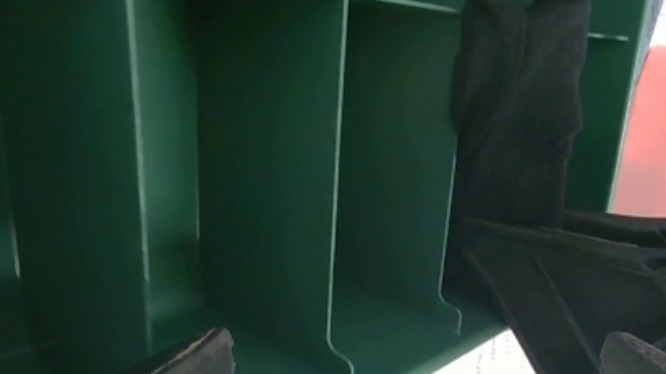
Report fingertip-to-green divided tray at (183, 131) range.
11.1 cm
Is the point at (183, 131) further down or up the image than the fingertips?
up
